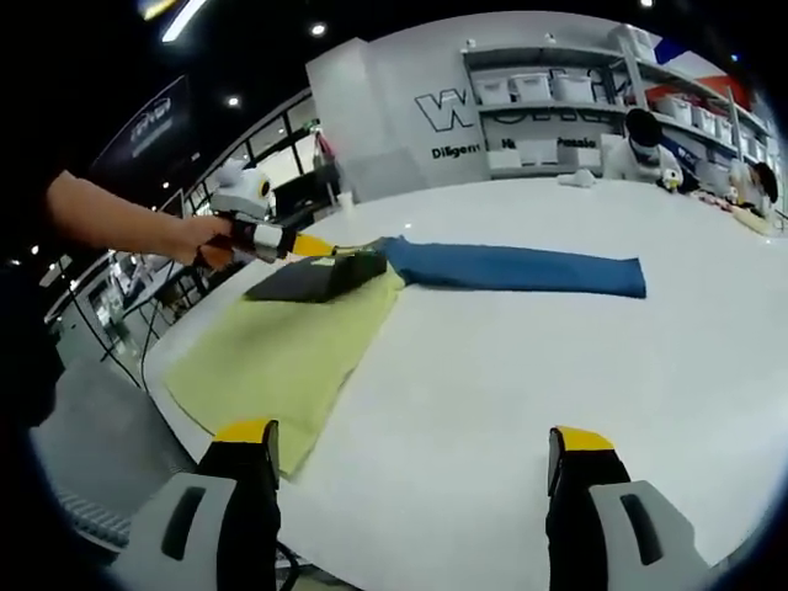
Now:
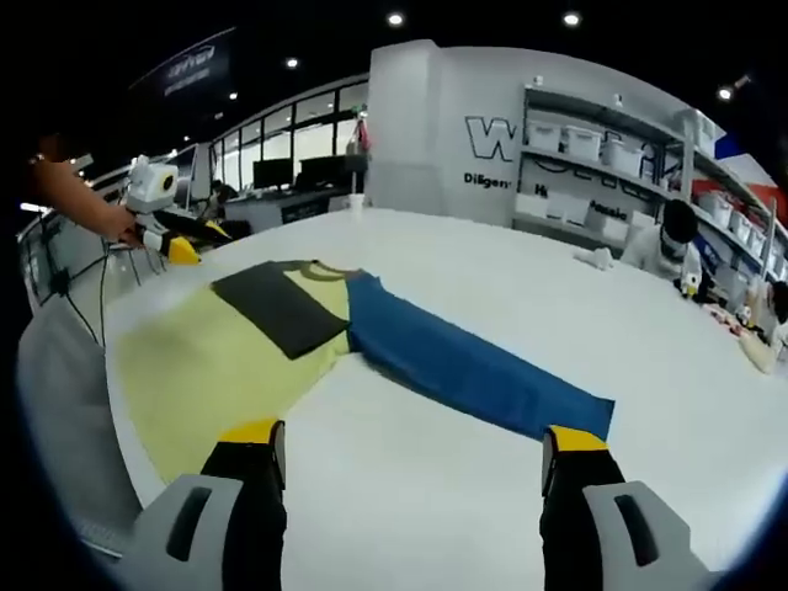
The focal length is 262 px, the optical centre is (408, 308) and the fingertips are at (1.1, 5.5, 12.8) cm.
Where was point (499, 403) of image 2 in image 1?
[545, 279]
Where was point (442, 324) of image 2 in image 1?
[474, 248]
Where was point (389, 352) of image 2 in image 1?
[441, 274]
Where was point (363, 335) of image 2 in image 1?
[415, 269]
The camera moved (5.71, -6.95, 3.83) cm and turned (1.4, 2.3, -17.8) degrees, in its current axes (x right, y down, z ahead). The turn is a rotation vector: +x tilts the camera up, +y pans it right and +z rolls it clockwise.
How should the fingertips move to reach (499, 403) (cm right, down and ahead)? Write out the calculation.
Match in image 1: (545, 279)
Lens distortion: too large to triangulate
Depth by eye: about 22.6 cm
Right of the camera: about 8.6 cm
Down from the camera: about 9.0 cm
From the fingertips = (right, down, depth) - fingertips = (8.6, 9.0, 22.6) - (1.1, 5.5, 12.8) = (7.5, 3.5, 9.8) cm
Between the fingers? no
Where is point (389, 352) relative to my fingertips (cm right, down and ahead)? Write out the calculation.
Match in image 1: (441, 274)
Lens distortion: small
Without the rotation = (441, 274) rotated by (-1.4, -2.3, 17.8) degrees = (438, 291)
Shift in y = 291 - 352 = -61 px
Pixels from centre = 291 - 308 = -17 px
Depth = (focal length * move down - pixels from centre * move ahead) / shift = (262 * (-6.95) - (-17) * 3.83) / (-61) = (-1820.9 - (-65.11)) / (-61) = -1755.79 / (-61) = 28.8 cm
Right of the camera = (x - centre x) * depth / focal length = (389 - 408) * 28.8 / 262 = -2.1 cm
Down from the camera = (y - centre y) * depth / focal length = (352 - 308) * 28.8 / 262 = 4.8 cm
From the fingertips = (right, down, depth) - fingertips = (-2.1, 4.8, 28.8) - (1.1, 5.5, 12.8) = (-3.2, -0.7, 16.0) cm
Between the fingers? no
